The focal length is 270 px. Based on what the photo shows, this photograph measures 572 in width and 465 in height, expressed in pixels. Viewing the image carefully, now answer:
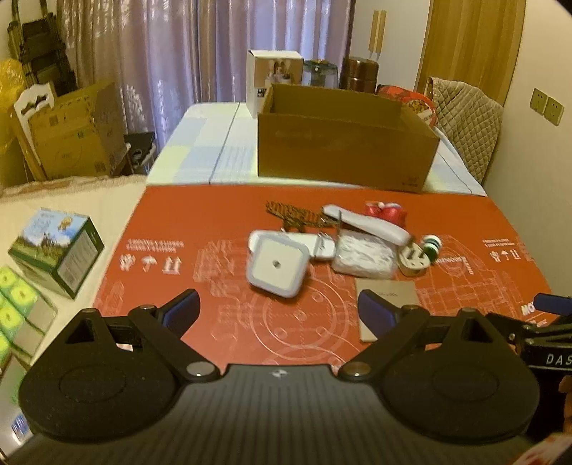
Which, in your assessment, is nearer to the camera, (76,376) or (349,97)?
(76,376)

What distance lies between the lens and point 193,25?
112.6 centimetres

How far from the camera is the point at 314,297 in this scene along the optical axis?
31.7 cm

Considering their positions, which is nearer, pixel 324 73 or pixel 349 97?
pixel 349 97

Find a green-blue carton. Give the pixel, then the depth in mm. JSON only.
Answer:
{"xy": [54, 247], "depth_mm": 506}

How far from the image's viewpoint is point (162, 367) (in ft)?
0.187

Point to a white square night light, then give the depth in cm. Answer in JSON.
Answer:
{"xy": [277, 267], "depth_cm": 30.2}

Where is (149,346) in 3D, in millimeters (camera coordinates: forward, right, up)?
(69, -40, -37)

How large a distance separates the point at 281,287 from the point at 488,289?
338mm

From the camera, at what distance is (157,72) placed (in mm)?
1321

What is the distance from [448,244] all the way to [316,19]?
143.3 centimetres

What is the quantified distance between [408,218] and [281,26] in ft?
4.487

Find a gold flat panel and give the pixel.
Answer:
[388, 297]

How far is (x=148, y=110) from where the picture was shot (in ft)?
4.907

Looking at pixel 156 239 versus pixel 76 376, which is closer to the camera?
pixel 76 376

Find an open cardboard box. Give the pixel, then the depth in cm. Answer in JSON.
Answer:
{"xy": [343, 143], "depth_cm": 42.9}

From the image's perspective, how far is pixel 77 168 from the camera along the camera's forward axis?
0.937 m

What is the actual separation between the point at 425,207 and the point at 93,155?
122.8 centimetres

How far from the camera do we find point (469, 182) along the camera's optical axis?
1.788ft

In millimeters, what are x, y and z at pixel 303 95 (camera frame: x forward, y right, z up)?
(563, 55, 304)

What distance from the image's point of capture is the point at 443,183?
0.525 metres
